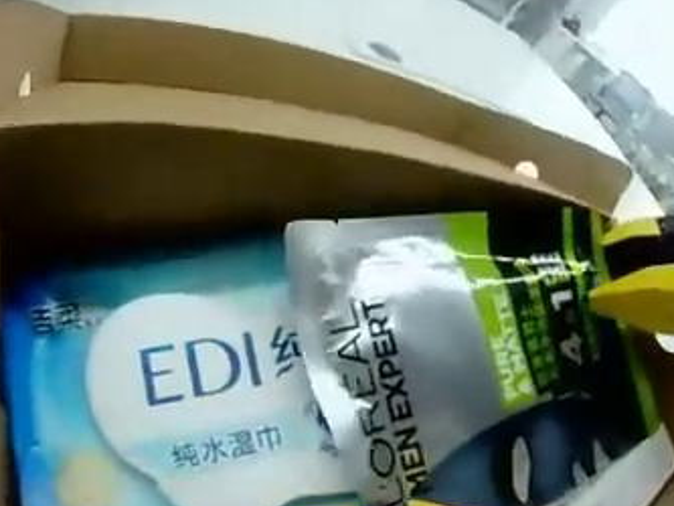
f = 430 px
In this picture, how far from the camera is the spot at (138, 280)? Tell me briefly.
Approximately 12.6 cm.
the depth at the spot at (620, 67)? Tell me briefly.
Roughly 393.5 cm.
If I'm looking through this camera, how far away is the spot at (424, 296)? Tell me briefly.
Somewhere near 13.7 cm.
